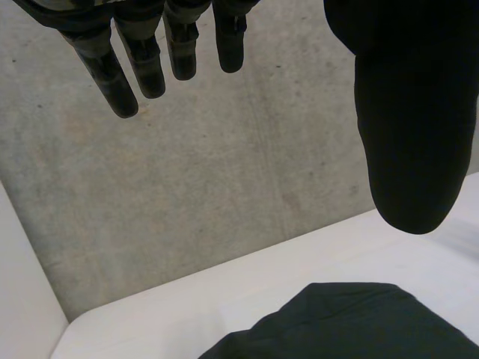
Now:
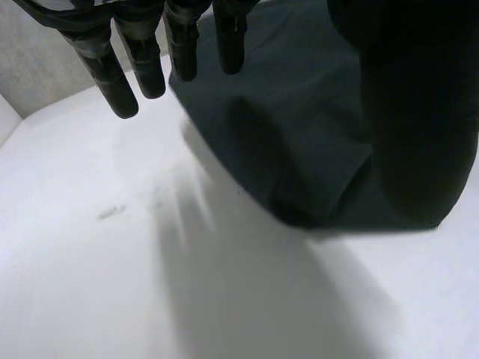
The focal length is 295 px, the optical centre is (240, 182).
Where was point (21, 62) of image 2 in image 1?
[85, 267]
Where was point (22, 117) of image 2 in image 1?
[69, 321]
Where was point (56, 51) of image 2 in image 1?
[120, 258]
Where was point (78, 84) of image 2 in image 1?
[132, 287]
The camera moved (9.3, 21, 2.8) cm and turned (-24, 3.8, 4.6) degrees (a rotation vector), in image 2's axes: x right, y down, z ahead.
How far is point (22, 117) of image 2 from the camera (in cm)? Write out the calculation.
Match in image 1: (69, 321)
Lens distortion: small
Corrected for the turn = (69, 321) rotated by (24, -3.8, -4.6) degrees = (68, 204)
Parallax in y = 204 − 117 = 87 px
Pixels from centre = 204 − 182 = 22 px
Depth = (focal length × move down − pixels from centre × move ahead) / parallax = (295 × 21 − 22 × 2.8) / 87 = (6195 − 61.6) / 87 = 6133.4 / 87 = 70.5 cm
